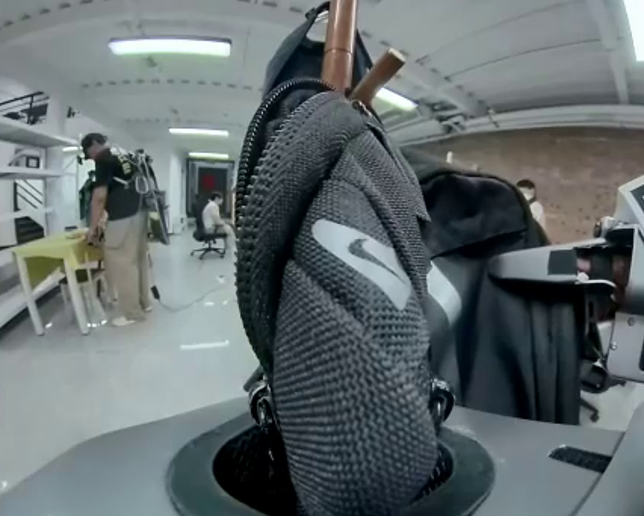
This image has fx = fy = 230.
Is the point seen at <333, 271> more in the foreground than the spot at pixel <206, 277>? Answer yes or no.
=> yes
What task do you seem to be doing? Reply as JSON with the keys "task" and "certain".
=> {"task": "handling a dark grey zipped fabric item", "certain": false}
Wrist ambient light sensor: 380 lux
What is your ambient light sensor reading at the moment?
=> My ambient light sensor reads 380 lux.
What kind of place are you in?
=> A bright indoor workshop or lab
farther from camera: the spot at pixel <313, 442> or the spot at pixel <206, 82>?
=> spot at pixel <206, 82>
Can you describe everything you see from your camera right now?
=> A dark grey woven item with a zip and a pale logo patch fills the middle of my view, with brown rod-like pieces at its top and a black fabric item behind it. Beyond it is a bright room with ceiling lights, shelves and a brick wall. A person in a dark top stands by a yellow-topped table, and other people are further back.
